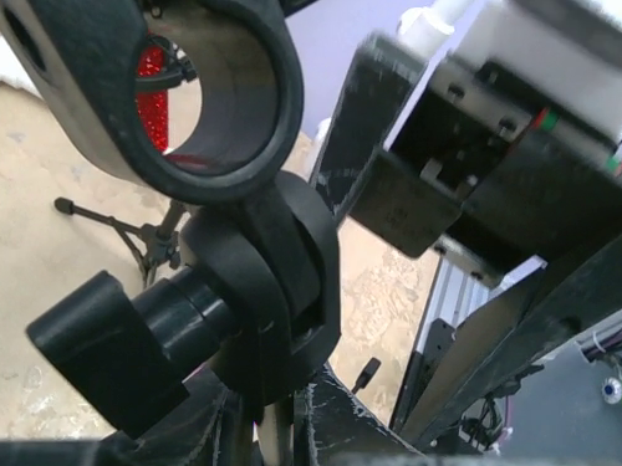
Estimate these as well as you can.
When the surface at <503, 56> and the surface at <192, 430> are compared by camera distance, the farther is the surface at <503, 56>.
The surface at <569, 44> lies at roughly 15 centimeters from the camera.
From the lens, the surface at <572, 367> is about 83 centimeters away.
